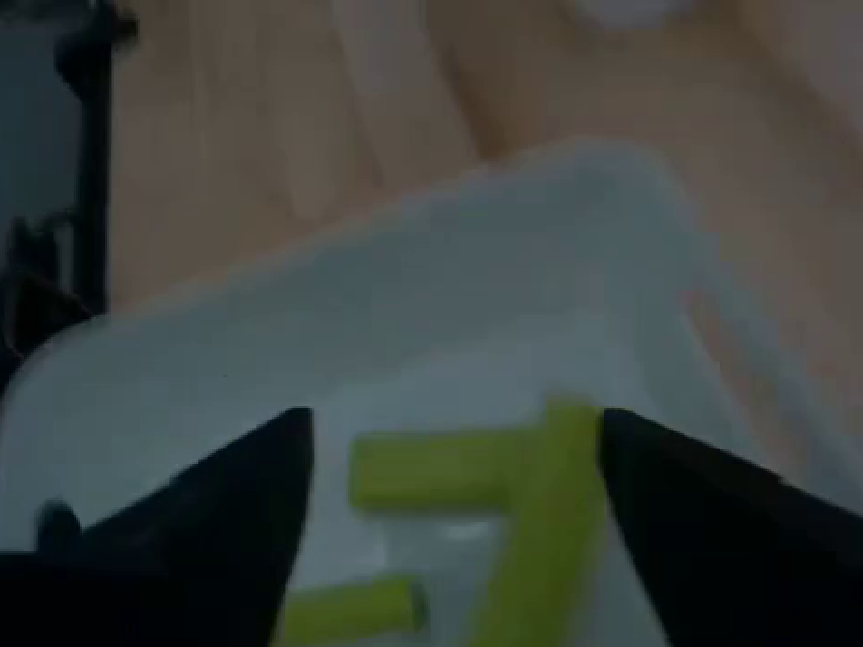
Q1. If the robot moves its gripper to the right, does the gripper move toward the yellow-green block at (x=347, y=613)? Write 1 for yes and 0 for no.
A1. 0

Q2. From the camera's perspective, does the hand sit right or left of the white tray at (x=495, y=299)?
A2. left

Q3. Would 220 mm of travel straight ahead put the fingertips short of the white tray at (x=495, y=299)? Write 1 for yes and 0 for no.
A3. 0

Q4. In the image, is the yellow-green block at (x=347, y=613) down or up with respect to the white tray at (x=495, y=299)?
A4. down

